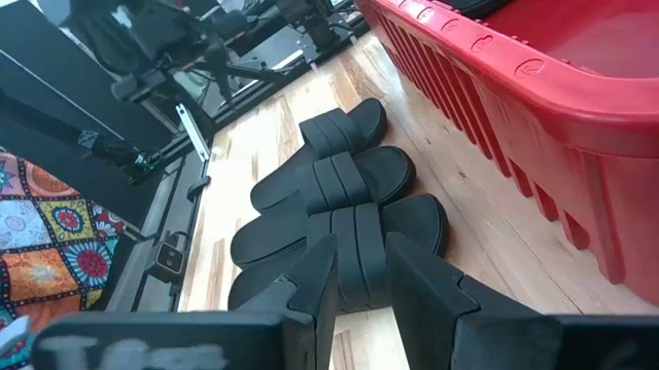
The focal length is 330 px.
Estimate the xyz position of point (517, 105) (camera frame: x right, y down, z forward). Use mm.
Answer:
(74, -32, 131)

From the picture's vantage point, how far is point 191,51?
0.413 meters

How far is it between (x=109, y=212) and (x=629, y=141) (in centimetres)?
277.8

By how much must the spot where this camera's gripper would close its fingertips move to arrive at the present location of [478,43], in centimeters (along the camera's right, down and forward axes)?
(5.7, -8.4, 4.3)

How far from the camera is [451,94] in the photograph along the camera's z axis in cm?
30.9

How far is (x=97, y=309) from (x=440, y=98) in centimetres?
218.5

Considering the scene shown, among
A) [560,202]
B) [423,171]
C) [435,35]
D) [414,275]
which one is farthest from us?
[423,171]

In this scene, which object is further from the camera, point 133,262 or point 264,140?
point 133,262

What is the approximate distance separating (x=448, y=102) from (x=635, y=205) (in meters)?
0.227

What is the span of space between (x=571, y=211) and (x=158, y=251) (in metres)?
0.517

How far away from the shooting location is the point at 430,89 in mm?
401

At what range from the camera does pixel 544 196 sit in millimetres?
252

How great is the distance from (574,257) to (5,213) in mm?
2423

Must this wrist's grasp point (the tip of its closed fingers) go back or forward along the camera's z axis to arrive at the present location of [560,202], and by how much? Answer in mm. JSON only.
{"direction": "forward", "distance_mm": 108}

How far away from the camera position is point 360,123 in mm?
488

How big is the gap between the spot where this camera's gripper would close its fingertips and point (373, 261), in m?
0.191

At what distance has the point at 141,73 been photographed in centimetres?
40.1

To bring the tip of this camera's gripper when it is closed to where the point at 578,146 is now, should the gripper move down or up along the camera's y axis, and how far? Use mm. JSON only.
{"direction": "up", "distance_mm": 32}

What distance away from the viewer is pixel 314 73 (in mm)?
762

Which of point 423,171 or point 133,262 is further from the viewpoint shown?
point 133,262

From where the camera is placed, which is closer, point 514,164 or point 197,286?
point 514,164

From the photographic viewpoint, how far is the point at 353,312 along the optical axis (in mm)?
317

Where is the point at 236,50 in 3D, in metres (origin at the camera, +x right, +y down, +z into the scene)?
(-0.321, -0.464, 1.136)

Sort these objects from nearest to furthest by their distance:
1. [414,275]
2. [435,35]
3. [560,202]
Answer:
[414,275] < [435,35] < [560,202]

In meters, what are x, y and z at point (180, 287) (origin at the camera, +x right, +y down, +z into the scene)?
(-0.228, 0.154, 0.506)

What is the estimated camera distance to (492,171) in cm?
35.0

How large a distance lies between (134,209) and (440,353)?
2924mm
